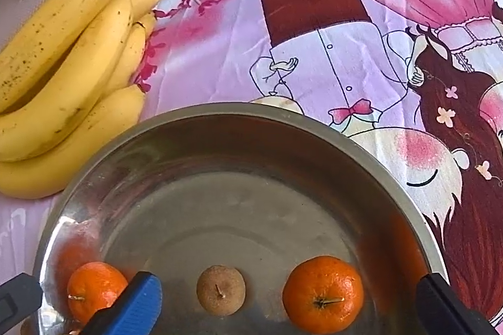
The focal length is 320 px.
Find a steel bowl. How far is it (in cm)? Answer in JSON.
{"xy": [254, 189], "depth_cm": 18.2}
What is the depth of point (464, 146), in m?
0.171
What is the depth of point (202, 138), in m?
0.177
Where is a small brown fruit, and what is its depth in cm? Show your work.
Pixel: (219, 289)
Edges: (196, 291), (245, 291)
Apparent size = 245 - 196 = 49 px
Real size ≈ 2.4 cm
Depth = focal length * real size / apparent size = 320 * 2.4 / 49 = 15.7 cm
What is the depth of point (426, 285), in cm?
9.3
